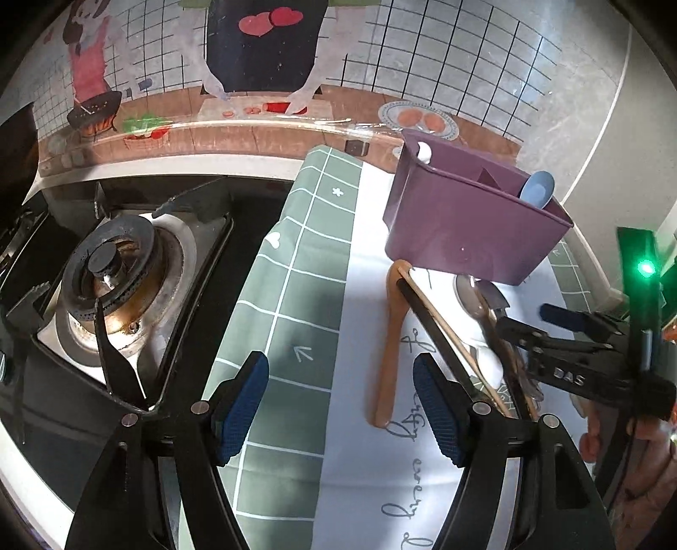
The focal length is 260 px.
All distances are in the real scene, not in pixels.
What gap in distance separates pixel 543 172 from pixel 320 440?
33.8cm

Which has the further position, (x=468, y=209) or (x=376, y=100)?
(x=376, y=100)

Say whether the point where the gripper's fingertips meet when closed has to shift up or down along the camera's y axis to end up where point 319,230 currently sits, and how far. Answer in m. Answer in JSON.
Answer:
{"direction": "up", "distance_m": 0.088}

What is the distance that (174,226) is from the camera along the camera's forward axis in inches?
8.91

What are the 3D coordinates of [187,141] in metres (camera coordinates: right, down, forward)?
(-0.247, -0.235, 0.322)

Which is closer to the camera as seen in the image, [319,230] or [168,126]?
[319,230]

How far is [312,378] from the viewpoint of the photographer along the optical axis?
0.171 metres

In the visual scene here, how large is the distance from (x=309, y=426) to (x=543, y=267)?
36.1 cm

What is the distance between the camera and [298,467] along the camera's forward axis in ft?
0.426

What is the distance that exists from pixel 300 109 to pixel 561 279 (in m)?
0.445

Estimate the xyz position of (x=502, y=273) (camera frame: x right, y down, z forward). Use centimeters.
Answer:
(17.7, -1.4, 24.4)

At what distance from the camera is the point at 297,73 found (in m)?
0.255

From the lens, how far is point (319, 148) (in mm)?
324

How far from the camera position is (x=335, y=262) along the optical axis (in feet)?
0.770

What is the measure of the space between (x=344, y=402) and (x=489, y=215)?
188 millimetres

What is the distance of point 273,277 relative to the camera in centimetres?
20.6

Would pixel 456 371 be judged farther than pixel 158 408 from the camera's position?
Yes

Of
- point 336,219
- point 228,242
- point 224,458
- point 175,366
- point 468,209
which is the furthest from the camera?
point 336,219

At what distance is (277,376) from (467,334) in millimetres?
167

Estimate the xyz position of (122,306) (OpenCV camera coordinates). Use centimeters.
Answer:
(-16.9, 1.6, 14.9)

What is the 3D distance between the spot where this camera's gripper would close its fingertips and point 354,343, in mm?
65

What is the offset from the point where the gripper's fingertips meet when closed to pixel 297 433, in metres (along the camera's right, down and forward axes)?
(-0.026, 0.059, 0.014)

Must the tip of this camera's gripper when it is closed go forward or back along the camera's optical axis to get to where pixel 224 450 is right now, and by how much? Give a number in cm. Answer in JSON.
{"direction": "back", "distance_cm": 6.7}

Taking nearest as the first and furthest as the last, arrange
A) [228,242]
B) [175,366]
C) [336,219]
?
[175,366]
[228,242]
[336,219]

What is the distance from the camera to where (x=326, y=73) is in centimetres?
25.5

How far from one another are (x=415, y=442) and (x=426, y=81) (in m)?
0.392

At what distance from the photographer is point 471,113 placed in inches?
10.58
